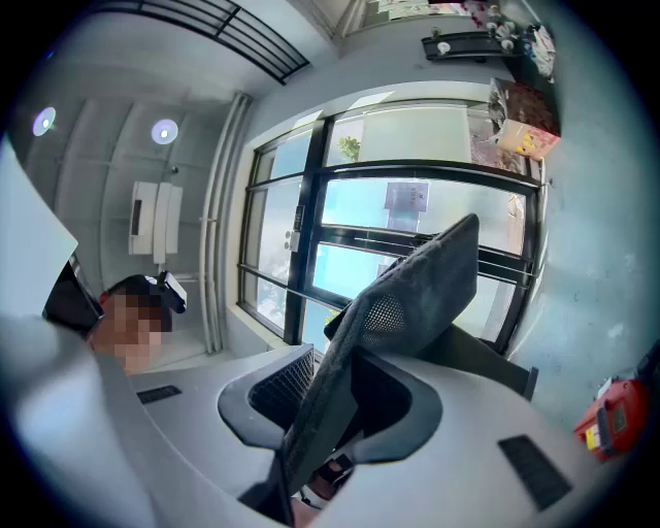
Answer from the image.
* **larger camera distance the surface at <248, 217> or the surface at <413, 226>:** the surface at <248, 217>
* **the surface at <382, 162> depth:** 1.55 meters
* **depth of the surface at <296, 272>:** 2.26 meters
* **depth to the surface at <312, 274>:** 2.19 meters
